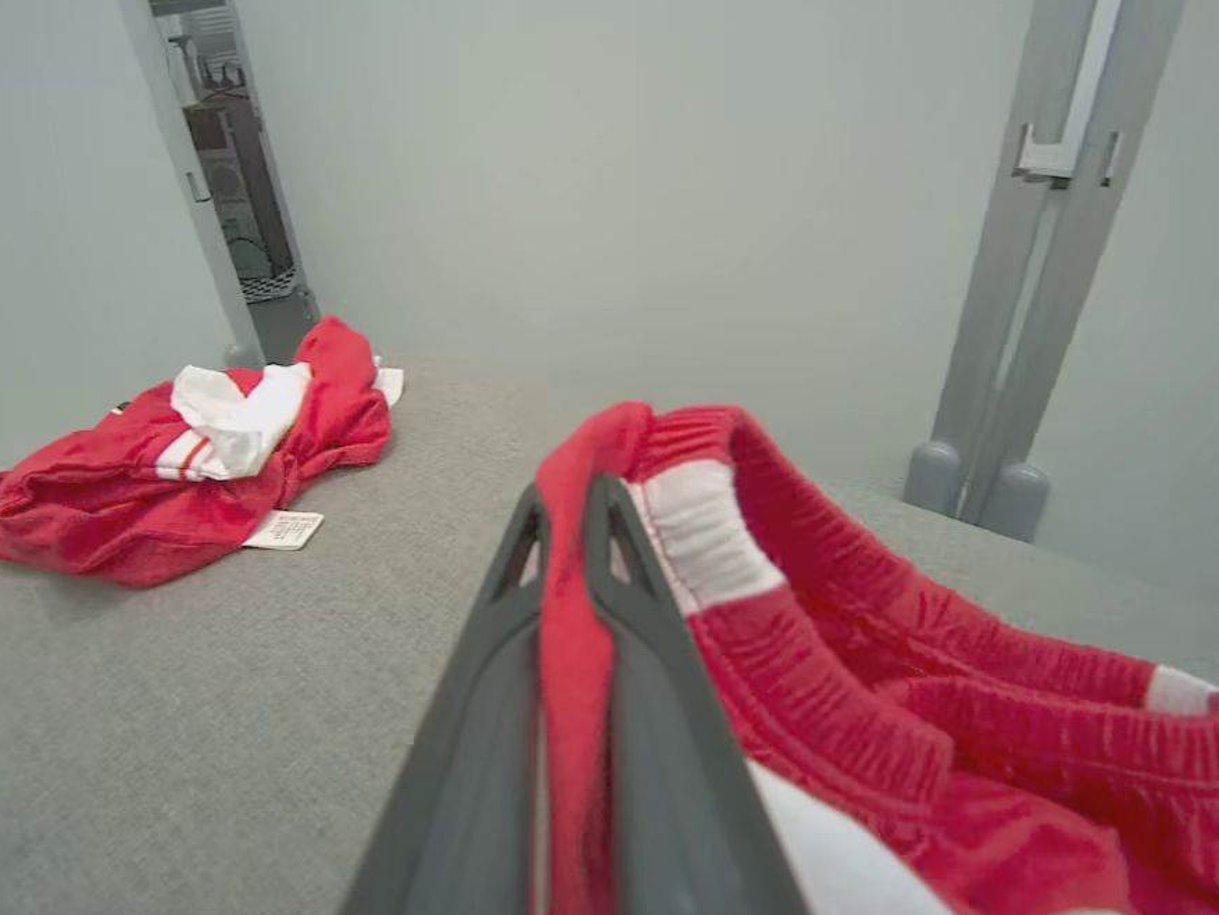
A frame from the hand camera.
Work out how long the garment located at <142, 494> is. Around 207 mm
